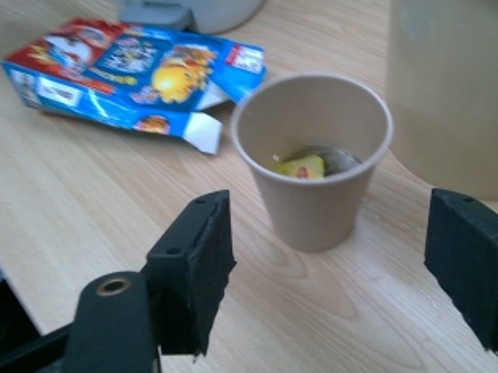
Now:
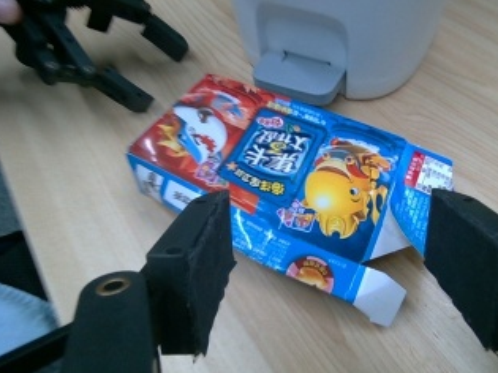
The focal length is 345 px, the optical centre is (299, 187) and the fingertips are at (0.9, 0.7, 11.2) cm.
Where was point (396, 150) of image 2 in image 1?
[220, 46]
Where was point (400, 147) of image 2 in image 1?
[224, 44]
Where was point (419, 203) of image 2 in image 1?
[235, 73]
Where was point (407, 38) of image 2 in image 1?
out of view
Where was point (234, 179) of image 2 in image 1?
[95, 77]
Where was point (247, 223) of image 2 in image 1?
[104, 101]
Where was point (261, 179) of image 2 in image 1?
[117, 75]
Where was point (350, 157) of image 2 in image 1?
[187, 55]
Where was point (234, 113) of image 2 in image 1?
[98, 39]
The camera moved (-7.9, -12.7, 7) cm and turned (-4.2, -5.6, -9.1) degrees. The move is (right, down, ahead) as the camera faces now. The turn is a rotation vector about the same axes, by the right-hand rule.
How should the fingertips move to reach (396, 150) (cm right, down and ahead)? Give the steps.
In image 1: (220, 46)
Lens distortion: small
With the camera's turn undone = (220, 46) rotated by (4.2, 5.6, 9.1) degrees = (278, 9)
Shift in y = 9 - 150 = -141 px
Pixels from centre = 9 - 187 = -178 px
Depth = (focal length * move down - pixels from centre * move ahead) / shift = (345 * (-12.7) - (-178) * 7) / (-141) = (-4381.5 - (-1246)) / (-141) = -3135.5 / (-141) = 22.2 cm
Right of the camera = (x - centre x) * depth / focal length = (396 - 299) * 22.2 / 345 = 6.2 cm
Down from the camera = (y - centre y) * depth / focal length = (150 - 187) * 22.2 / 345 = -2.4 cm
From the fingertips = (right, down, depth) - fingertips = (6.2, -2.4, 22.2) - (0.9, 0.7, 11.2) = (5.3, -3.1, 11.0) cm
Between the fingers? no
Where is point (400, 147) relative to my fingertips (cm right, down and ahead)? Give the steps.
In image 1: (224, 44)
Lens distortion: small
With the camera's turn undone = (224, 44) rotated by (4.2, 5.6, 9.1) degrees = (282, 8)
Shift in y = 8 - 147 = -139 px
Pixels from centre = 8 - 187 = -179 px
Depth = (focal length * move down - pixels from centre * move ahead) / shift = (345 * (-12.7) - (-179) * 7) / (-139) = (-4381.5 - (-1253)) / (-139) = -3128.5 / (-139) = 22.5 cm
Right of the camera = (x - centre x) * depth / focal length = (400 - 299) * 22.5 / 345 = 6.6 cm
Down from the camera = (y - centre y) * depth / focal length = (147 - 187) * 22.5 / 345 = -2.6 cm
From the fingertips = (right, down, depth) - fingertips = (6.6, -2.6, 22.5) - (0.9, 0.7, 11.2) = (5.7, -3.3, 11.3) cm
Between the fingers? no
